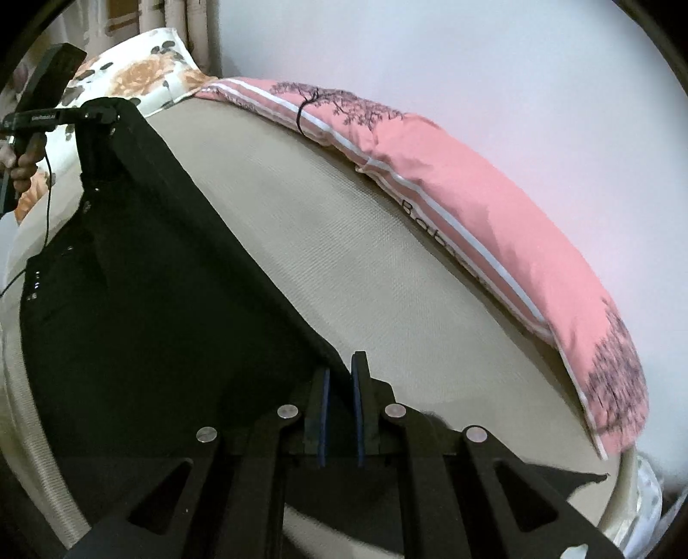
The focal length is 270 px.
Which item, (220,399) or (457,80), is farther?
(457,80)

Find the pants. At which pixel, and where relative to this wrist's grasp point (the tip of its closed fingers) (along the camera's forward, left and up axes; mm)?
[142,301], offset (51, 172, 28)

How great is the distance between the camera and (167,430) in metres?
0.145

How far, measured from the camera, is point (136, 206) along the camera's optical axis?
212 millimetres

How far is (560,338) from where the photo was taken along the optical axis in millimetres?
208

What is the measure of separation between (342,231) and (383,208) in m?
0.064

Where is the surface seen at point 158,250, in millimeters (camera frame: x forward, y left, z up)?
(198, 166, 37)

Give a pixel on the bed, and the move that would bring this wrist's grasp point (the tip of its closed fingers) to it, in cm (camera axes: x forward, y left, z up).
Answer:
[366,267], offset (13.8, -2.4, 6.1)

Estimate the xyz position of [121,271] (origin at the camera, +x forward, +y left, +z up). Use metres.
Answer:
(0.186, 0.208, 0.019)

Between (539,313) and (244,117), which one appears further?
(244,117)

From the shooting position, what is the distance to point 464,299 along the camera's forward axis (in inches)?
10.49

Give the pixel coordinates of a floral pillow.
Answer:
(142, 72)

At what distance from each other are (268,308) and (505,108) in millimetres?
408

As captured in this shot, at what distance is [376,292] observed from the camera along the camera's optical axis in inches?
10.06

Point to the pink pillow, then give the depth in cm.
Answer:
(494,201), 23.0 cm

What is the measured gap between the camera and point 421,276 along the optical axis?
0.891 ft

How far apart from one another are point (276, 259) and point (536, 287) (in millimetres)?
265

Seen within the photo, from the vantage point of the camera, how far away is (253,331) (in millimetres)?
180

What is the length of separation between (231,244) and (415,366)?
0.186m

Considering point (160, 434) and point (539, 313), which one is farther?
point (539, 313)

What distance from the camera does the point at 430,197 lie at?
25.8 cm
